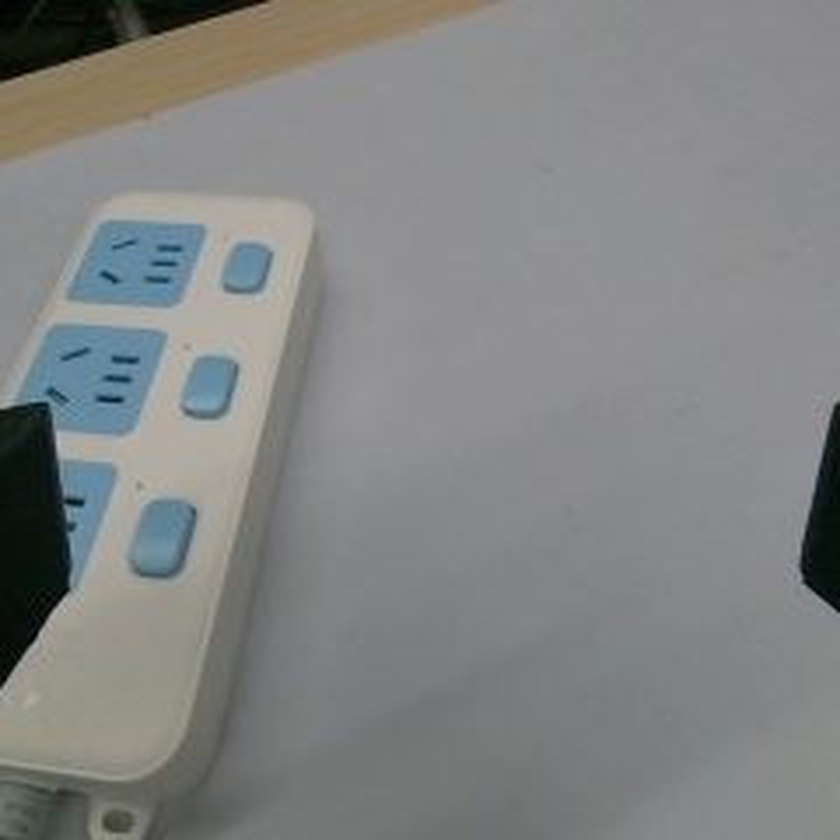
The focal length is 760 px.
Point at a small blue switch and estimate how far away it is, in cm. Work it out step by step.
Location: (169, 516)
Opposite edges: (151, 575), (175, 502)
Size in pixels = √((175 - 151)² + (575 - 502)²) = 77 px
Physical size ≈ 1.7 cm
Distance = focal length · physical size / size in pixels = 760 · 1.7 / 77 = 16.8 cm
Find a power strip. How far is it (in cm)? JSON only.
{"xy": [162, 358], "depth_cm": 19.8}
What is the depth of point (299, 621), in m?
0.19
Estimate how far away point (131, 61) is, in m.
0.37
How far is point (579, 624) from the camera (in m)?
0.18
